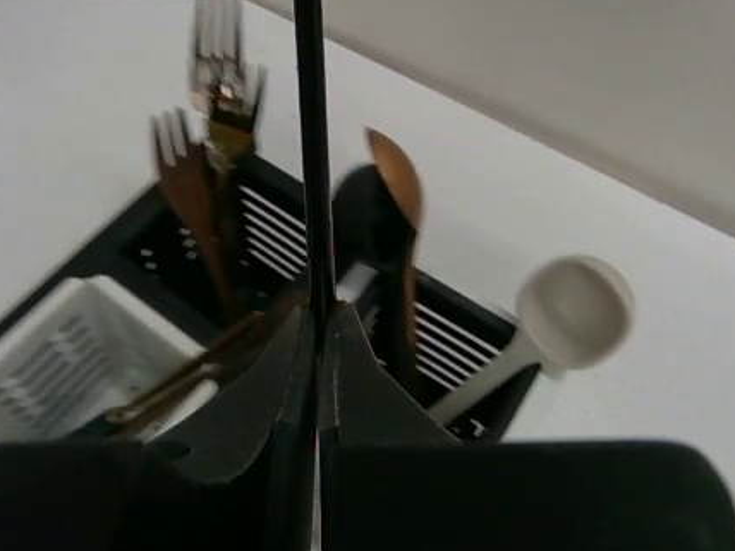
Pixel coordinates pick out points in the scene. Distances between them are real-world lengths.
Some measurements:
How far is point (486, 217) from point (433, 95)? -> Estimated: 12.2cm.
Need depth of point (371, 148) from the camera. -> 28.6cm.
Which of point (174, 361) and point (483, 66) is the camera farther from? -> Point (483, 66) is further away.
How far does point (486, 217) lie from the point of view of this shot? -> About 49.7cm from the camera.
